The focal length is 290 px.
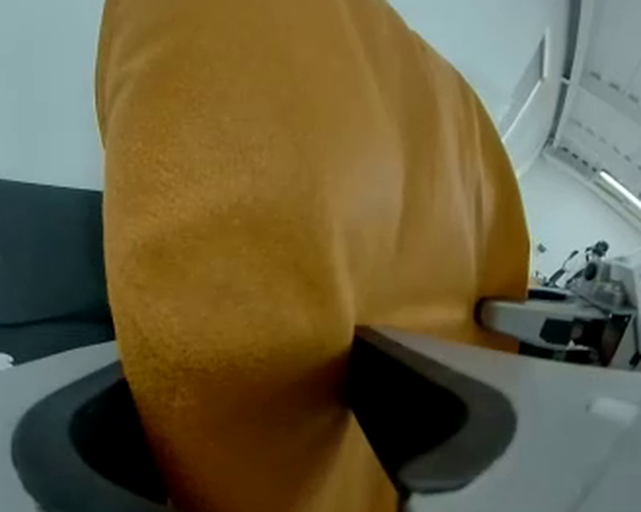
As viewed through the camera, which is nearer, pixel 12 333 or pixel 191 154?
pixel 191 154

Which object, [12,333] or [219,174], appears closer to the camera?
[219,174]

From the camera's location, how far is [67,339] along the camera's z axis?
1.486ft

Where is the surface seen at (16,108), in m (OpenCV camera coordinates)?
(-0.470, -0.208, 0.270)

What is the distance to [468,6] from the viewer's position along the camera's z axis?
792mm

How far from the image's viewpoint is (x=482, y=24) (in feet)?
3.022

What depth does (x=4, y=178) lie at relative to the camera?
324 mm

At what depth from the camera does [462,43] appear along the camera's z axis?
3.034 feet

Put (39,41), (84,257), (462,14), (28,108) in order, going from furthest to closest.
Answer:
(462,14) → (84,257) → (28,108) → (39,41)

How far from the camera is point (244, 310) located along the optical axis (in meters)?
0.063

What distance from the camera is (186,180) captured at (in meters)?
0.057

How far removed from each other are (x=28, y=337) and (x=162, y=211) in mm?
628

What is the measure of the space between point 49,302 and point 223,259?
62.9 cm

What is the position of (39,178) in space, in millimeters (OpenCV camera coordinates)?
(-503, -117, 374)

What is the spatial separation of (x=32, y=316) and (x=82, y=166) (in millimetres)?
312

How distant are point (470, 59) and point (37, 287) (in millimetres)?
1626

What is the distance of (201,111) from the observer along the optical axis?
2.25 inches
